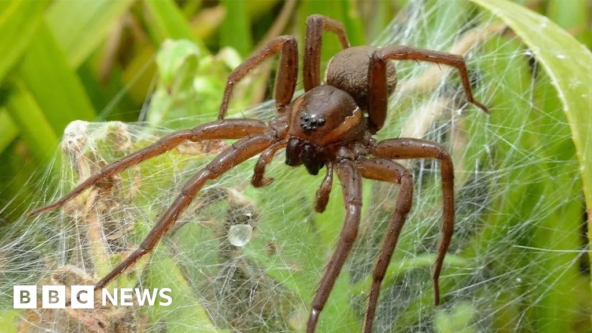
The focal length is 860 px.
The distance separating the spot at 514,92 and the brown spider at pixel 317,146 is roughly 32 mm.
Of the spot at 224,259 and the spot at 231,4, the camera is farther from the spot at 231,4.
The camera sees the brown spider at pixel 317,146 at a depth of 106 mm.
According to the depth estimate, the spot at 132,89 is 141 mm from the camera.
